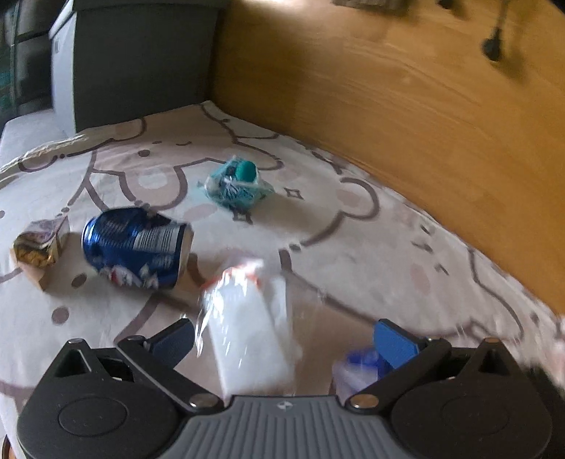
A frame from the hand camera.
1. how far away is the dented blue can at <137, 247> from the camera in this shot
20.2 cm
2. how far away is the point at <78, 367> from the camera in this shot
6.7 cm
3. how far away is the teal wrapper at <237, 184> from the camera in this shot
31.1 cm
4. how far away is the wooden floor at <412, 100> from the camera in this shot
37.5 cm
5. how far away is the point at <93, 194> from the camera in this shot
32.6 cm
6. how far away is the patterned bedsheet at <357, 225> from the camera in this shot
37.8 cm
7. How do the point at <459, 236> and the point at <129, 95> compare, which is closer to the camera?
the point at <459, 236>
